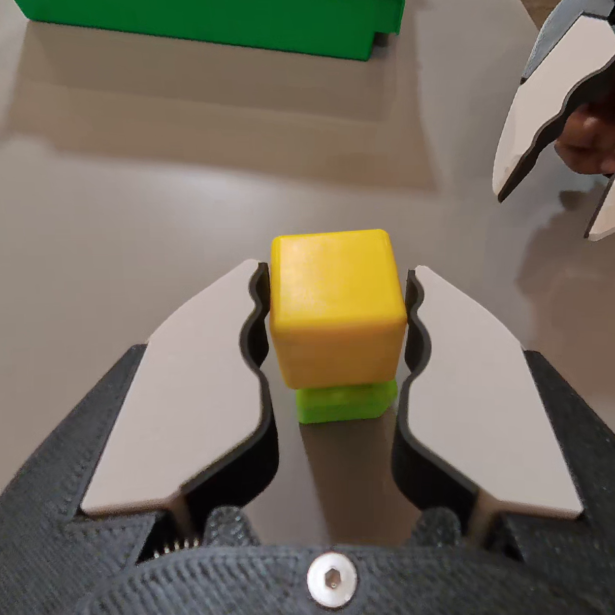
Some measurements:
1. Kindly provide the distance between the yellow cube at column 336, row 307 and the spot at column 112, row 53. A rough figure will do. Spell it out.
thirty-one centimetres
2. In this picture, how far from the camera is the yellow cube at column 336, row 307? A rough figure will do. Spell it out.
twelve centimetres
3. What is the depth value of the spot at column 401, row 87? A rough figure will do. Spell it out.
thirty-one centimetres
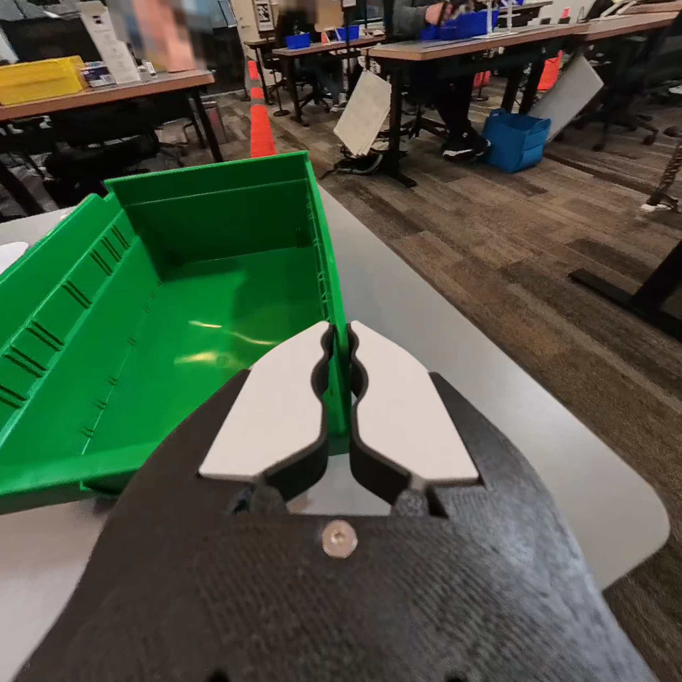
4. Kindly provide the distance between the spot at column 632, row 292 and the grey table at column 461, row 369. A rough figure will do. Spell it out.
one hundred fifty-four centimetres
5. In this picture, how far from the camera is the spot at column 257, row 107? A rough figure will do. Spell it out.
two hundred fifty centimetres
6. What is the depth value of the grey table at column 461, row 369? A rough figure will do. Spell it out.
twenty-three centimetres
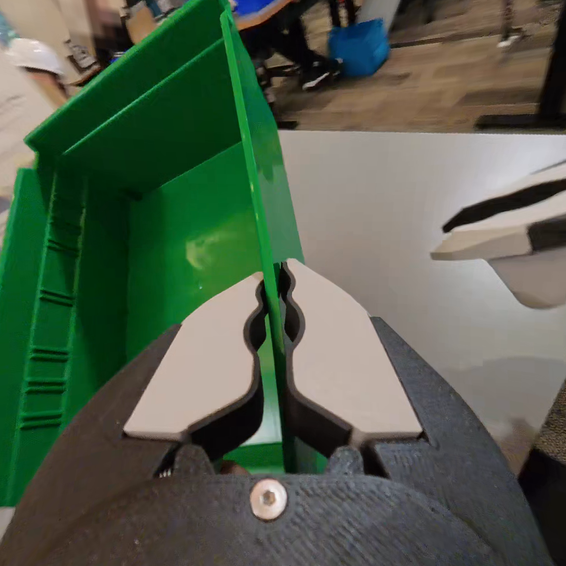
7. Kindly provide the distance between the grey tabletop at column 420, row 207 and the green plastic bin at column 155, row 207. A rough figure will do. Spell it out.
thirty-five centimetres
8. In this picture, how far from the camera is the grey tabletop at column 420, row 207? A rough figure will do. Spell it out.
forty-four centimetres
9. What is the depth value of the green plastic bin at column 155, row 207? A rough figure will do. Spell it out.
thirty-one centimetres
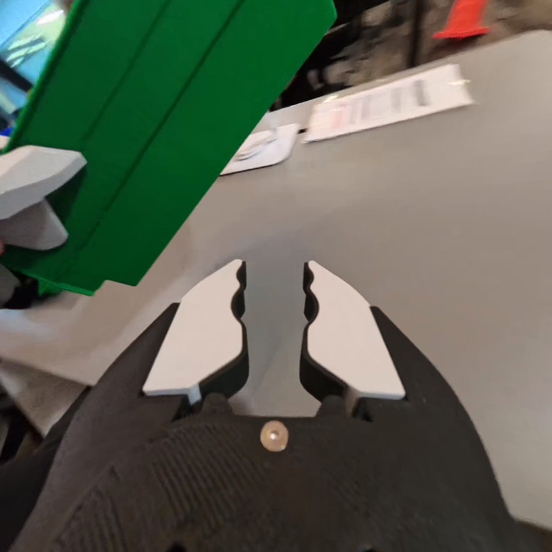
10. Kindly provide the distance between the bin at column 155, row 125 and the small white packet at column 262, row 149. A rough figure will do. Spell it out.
forty-five centimetres
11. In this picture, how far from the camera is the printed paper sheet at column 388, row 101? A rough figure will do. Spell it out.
forty-eight centimetres
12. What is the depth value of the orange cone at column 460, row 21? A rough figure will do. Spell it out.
one hundred ninety-one centimetres
